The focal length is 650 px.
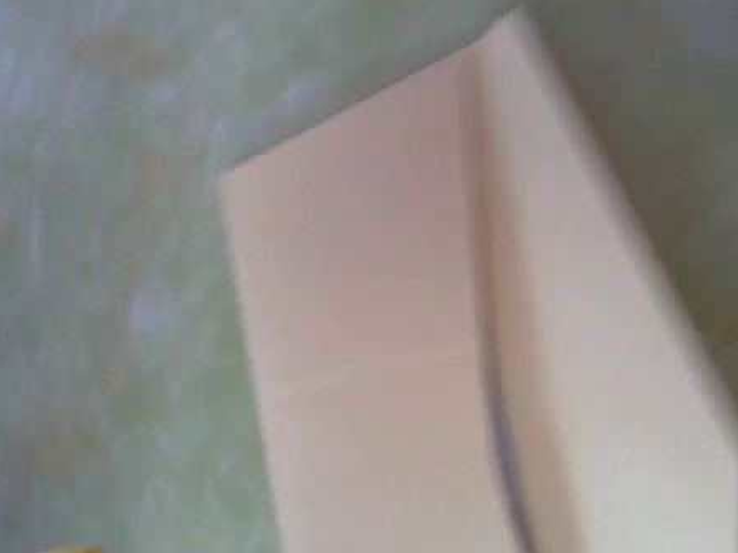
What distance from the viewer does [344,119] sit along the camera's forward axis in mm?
207

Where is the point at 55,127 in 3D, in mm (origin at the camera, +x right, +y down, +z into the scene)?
(-149, -71, 328)

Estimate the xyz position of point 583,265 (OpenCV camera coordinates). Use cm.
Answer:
(5.3, -0.3, 15.6)

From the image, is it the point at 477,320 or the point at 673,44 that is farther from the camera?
the point at 477,320

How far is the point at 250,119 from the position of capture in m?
0.236

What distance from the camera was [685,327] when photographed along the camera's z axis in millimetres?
140

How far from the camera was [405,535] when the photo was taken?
19.0 centimetres

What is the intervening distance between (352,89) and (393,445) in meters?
0.110

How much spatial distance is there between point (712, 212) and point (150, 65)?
226mm

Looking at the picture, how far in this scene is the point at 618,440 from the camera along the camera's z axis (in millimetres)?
149

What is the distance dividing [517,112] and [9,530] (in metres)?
0.361

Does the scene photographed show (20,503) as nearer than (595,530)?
No

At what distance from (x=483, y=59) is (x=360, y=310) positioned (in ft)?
0.266

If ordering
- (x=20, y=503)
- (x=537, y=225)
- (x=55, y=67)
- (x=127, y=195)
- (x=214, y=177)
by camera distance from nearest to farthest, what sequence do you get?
(x=537, y=225)
(x=214, y=177)
(x=127, y=195)
(x=55, y=67)
(x=20, y=503)

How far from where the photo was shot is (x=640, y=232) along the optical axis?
14.7cm

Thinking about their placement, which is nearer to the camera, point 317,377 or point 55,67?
point 317,377

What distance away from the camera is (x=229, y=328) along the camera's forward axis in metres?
0.244

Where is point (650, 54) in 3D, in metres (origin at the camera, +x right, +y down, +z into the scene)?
(0.065, -0.051, 0.146)

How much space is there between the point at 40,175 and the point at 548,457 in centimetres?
29.1

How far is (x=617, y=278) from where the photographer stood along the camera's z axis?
15.0 cm

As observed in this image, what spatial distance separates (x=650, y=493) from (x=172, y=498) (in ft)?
0.642

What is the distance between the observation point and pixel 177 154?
26.4 centimetres

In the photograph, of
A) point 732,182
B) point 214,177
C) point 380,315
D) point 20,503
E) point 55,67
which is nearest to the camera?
point 732,182
